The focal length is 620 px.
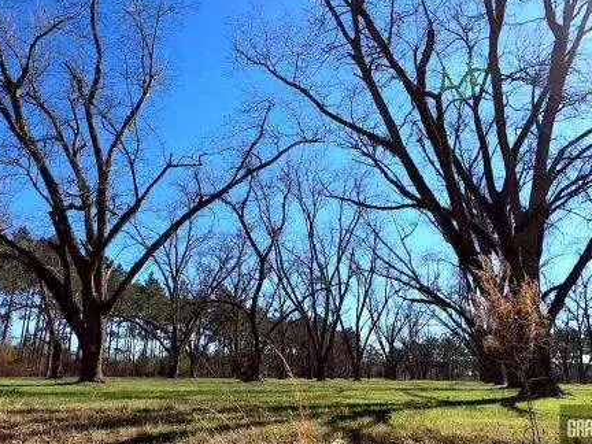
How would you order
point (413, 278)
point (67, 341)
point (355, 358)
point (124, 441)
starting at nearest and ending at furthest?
point (124, 441), point (413, 278), point (355, 358), point (67, 341)

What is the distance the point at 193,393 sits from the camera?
12.1 meters

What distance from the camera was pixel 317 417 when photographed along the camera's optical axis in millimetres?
8622

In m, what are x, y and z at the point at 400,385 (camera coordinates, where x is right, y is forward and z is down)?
(3.39, 20.44, 5.32)

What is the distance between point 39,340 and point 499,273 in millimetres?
62384

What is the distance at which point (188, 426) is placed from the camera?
781cm

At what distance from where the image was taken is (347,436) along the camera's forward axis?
7.51 m

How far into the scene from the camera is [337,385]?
766 inches

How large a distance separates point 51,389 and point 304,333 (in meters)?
48.3

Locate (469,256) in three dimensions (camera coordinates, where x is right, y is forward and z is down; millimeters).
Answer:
(3377, 12349, 683)

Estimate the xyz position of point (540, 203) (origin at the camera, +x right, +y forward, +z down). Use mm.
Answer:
(4896, 12748, -371)

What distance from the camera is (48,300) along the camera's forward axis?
1352 inches

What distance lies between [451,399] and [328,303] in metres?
24.1

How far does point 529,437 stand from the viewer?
7511 mm

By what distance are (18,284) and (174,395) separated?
121 feet

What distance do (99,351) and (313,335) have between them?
17.8 metres

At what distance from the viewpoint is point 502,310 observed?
457 cm

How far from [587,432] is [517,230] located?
17.2ft

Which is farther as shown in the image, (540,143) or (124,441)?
(540,143)

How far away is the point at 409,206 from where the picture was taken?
49.1 ft

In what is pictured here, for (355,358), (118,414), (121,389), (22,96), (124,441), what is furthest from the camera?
(355,358)

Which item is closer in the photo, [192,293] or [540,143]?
[540,143]

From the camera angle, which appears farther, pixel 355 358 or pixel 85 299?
pixel 355 358
